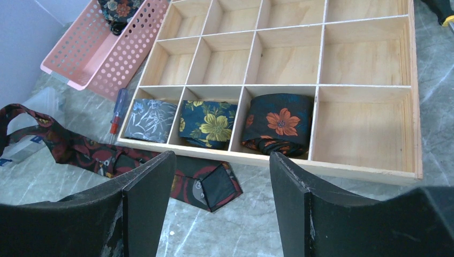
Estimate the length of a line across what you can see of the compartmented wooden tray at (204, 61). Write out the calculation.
Real span ≈ 44.2 cm
Opposite edges: (135, 92), (417, 92)
Apparent span = 417 - 135 = 282 px
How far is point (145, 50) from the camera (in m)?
0.55
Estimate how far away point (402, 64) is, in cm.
32.2
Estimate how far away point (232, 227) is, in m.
0.34
